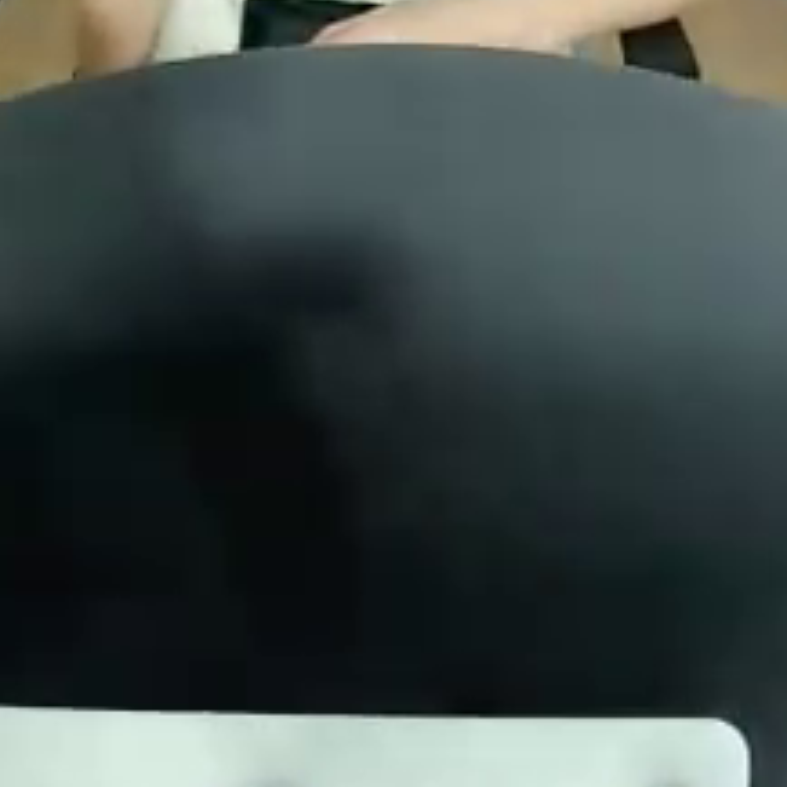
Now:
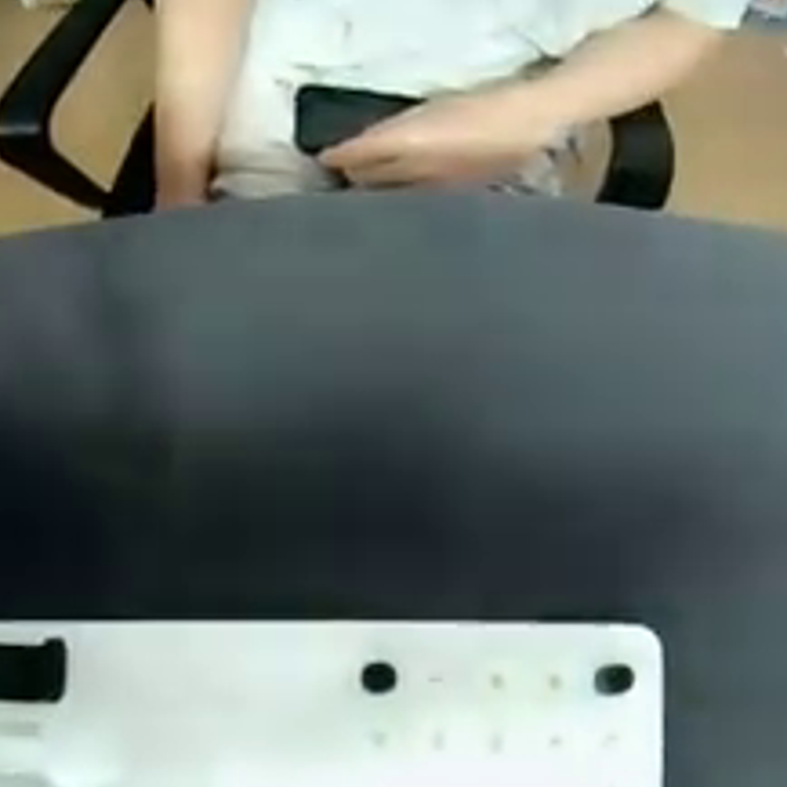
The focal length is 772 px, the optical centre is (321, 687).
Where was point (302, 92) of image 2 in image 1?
[252, 0]
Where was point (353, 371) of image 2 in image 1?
[259, 288]
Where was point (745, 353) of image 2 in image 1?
out of view
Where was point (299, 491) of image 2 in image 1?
[165, 479]
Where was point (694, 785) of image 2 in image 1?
out of view
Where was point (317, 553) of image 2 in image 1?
[191, 580]
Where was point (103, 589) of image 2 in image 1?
out of view
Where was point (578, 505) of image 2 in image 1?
[621, 501]
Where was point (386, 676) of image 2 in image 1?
out of view
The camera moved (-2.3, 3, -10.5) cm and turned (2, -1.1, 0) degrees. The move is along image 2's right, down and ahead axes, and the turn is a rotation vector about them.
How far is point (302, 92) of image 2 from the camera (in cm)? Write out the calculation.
In image 1: (252, 0)
Lens distortion: too large to triangulate
Depth ≈ 49.5 cm
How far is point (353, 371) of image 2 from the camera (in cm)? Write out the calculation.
In image 1: (259, 288)
Lens distortion: too large to triangulate
Depth ≈ 27.2 cm
